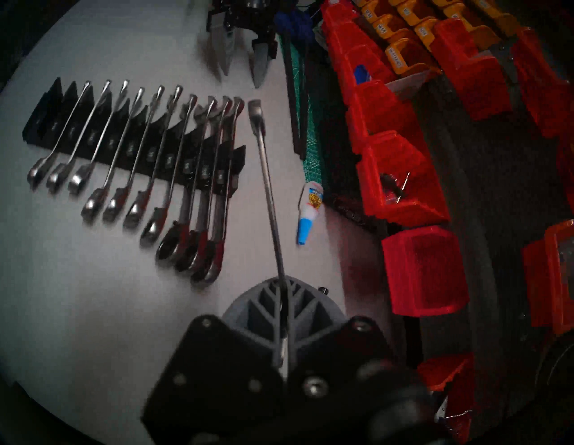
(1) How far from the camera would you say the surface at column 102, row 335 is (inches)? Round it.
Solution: 6 inches
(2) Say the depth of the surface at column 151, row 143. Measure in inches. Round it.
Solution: 8 inches
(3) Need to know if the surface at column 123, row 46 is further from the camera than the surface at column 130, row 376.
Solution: yes
